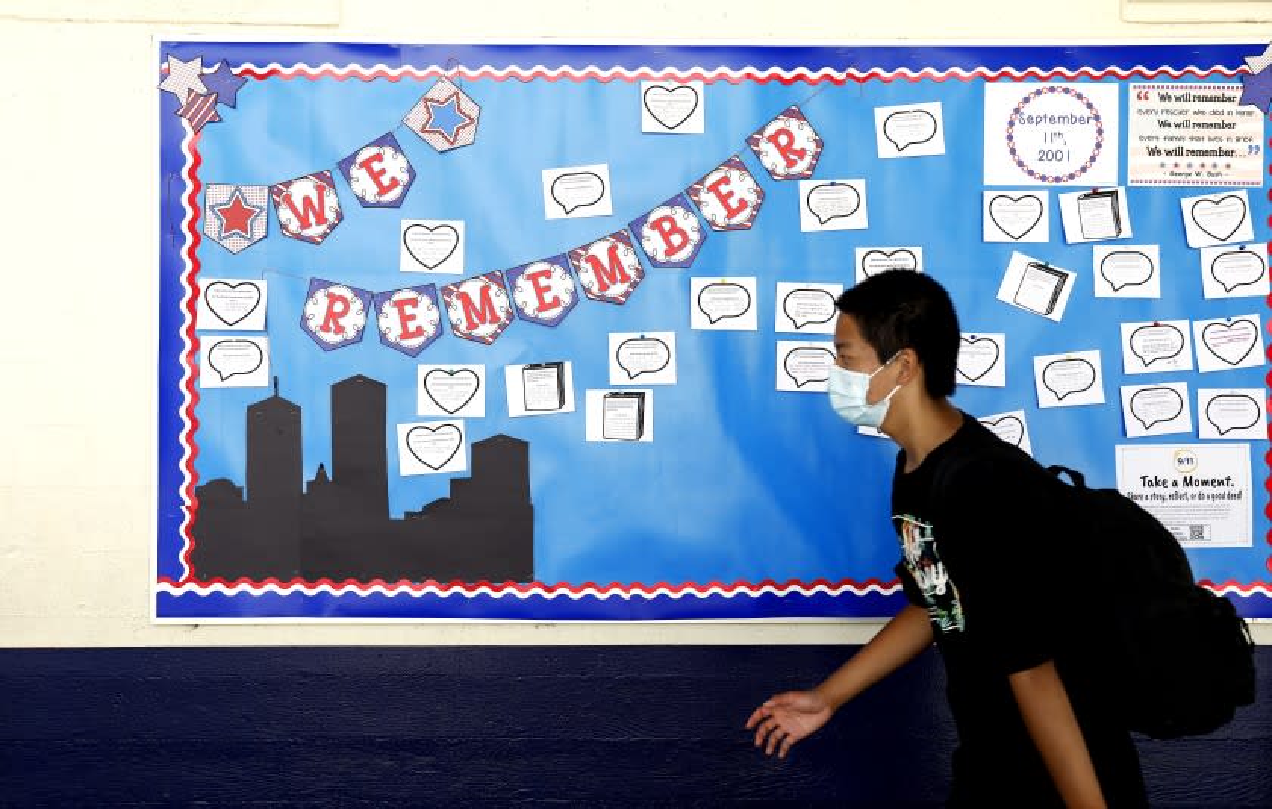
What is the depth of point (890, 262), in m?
3.172
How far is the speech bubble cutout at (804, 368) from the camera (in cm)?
316.4
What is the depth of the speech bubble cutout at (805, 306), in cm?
316.6
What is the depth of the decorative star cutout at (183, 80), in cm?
312.9
